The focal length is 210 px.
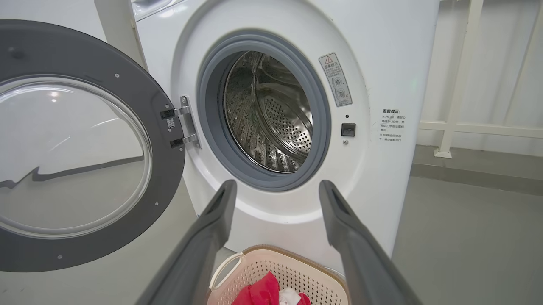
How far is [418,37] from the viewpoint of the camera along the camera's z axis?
23.2 cm

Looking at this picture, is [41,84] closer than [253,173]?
Yes

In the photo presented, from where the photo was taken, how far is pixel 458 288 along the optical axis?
52.0 centimetres

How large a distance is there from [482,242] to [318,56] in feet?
2.609

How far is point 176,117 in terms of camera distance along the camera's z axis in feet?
1.658

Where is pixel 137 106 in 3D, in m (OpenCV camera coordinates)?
(-0.277, -0.132, 0.435)

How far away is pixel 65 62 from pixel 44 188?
0.751 ft

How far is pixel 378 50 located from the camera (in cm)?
25.7

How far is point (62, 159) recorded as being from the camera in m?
0.376

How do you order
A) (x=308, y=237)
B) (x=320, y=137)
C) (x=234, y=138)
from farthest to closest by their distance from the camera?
1. (x=234, y=138)
2. (x=308, y=237)
3. (x=320, y=137)

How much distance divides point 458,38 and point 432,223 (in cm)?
85.0

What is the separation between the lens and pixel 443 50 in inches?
37.46

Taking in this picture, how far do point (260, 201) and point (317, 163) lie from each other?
0.648 ft

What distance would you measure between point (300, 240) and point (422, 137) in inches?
41.02

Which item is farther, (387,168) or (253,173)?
(253,173)

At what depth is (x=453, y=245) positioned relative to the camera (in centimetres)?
63.9

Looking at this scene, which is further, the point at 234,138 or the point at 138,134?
the point at 234,138

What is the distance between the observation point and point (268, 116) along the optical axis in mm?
776

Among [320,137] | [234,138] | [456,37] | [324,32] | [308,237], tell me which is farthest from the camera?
[456,37]

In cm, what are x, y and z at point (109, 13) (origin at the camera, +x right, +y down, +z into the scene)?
(-91.7, -89.7, 115.5)

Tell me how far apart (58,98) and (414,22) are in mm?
547

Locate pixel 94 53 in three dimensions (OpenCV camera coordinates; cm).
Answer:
(-32.0, -21.2, 37.1)

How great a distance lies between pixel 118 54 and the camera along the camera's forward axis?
0.396 m
